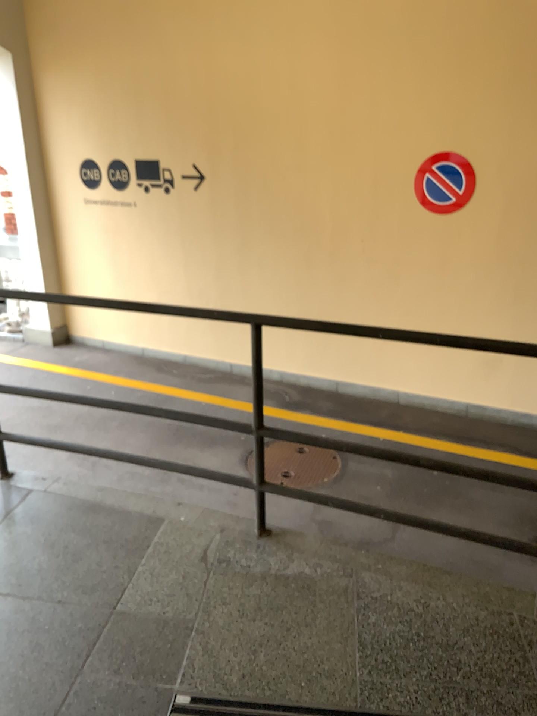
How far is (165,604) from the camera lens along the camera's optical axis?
2.09 metres

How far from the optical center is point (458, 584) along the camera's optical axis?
2.14m

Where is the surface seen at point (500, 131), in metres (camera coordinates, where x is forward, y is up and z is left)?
(4.68, 1.70, -1.82)

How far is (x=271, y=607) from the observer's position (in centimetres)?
207

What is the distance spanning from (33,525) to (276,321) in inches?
53.4

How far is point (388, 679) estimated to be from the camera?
1.78 metres

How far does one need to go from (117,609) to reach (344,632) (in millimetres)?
775

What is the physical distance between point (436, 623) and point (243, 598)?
2.15 ft

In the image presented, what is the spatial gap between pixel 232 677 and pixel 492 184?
4.44 m

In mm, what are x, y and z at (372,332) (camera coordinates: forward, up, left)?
(1967, 57, -343)

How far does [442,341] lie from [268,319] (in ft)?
1.98

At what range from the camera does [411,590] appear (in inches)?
83.5

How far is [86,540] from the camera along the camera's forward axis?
7.94 feet

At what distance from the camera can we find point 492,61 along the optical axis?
4.61 metres

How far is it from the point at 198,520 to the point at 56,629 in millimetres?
730

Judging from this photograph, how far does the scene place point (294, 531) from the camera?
8.50ft

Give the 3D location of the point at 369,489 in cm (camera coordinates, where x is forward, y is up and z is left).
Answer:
(431, -100, -73)

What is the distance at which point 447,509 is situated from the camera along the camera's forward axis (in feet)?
13.5
